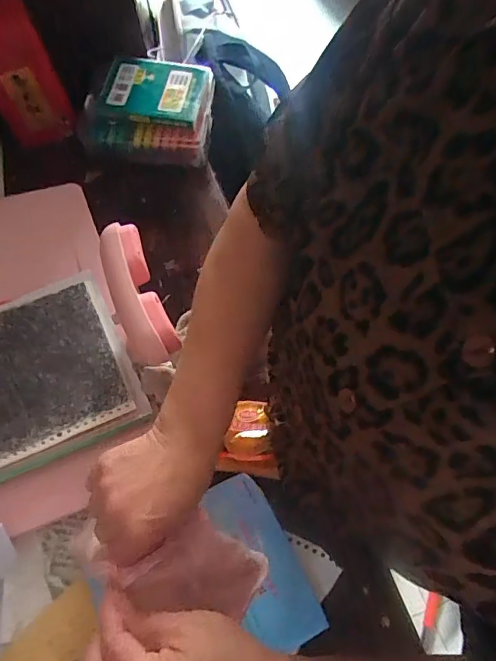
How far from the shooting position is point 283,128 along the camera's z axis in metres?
0.288

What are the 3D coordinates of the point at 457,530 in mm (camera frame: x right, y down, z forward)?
(107, 102, 228)

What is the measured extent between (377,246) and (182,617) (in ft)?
0.936

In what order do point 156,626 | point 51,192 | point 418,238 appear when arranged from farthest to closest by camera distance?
point 51,192 → point 156,626 → point 418,238

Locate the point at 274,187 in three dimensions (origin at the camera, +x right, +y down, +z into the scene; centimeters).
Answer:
(1.8, -9.7, 30.5)

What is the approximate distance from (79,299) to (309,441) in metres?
0.353

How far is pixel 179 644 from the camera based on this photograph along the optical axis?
0.990ft

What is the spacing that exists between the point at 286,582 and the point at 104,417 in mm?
265

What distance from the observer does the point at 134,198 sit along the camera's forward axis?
68.0cm

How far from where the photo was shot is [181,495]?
338mm

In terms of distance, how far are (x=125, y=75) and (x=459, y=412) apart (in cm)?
69.3

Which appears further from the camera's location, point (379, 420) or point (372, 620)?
point (372, 620)

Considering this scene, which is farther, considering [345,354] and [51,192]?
[51,192]

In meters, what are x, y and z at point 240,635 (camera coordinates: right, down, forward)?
(-0.005, 0.215, 0.316)

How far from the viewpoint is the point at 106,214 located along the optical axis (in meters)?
0.679

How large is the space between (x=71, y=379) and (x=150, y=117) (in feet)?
1.307

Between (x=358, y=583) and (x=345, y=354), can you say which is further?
(x=358, y=583)

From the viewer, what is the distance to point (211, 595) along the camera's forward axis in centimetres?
39.3

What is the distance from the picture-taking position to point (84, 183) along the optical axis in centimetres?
68.7

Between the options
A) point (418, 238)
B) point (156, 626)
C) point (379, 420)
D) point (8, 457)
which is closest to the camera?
point (418, 238)

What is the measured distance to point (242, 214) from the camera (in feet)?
1.199

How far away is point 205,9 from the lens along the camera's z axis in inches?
36.59

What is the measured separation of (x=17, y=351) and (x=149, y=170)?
33.8 centimetres
